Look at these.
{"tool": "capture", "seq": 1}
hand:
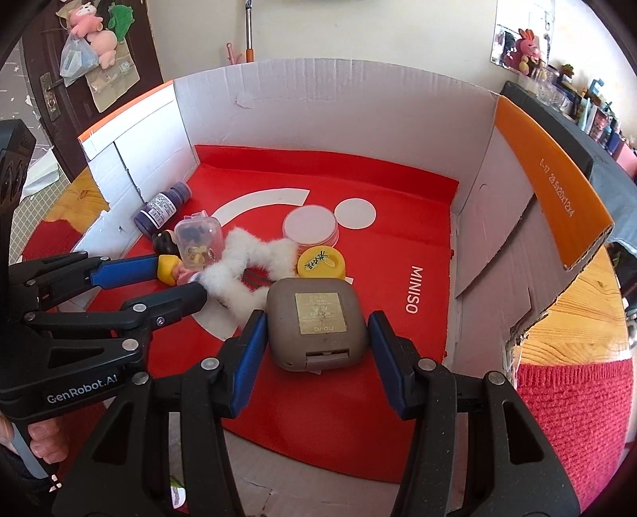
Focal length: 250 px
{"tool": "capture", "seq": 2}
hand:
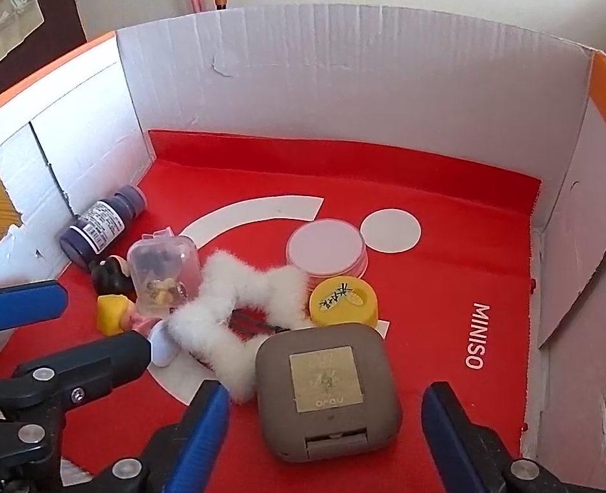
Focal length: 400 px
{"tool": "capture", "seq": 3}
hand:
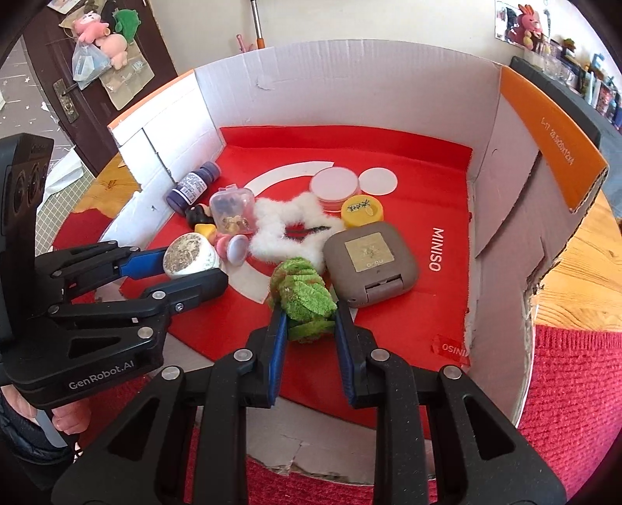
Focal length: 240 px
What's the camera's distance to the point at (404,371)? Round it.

6 cm

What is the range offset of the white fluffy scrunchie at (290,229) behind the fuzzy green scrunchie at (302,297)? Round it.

5 cm

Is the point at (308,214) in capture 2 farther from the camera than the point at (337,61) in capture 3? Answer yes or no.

Yes

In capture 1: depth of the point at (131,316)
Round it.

8 cm

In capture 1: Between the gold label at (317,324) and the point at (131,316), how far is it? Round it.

9 cm

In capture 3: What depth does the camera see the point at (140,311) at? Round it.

9 cm

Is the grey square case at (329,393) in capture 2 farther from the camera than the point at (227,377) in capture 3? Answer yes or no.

Yes

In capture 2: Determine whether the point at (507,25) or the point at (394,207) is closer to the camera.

The point at (507,25)

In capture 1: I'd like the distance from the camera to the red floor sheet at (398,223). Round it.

18 cm

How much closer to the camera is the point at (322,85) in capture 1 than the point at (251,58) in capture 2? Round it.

6 cm

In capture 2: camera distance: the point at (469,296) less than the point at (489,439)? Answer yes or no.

No

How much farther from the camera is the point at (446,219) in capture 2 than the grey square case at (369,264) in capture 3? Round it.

8 cm

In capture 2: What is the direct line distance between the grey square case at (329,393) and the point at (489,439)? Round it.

6 cm

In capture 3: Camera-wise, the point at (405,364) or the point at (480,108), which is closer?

The point at (405,364)

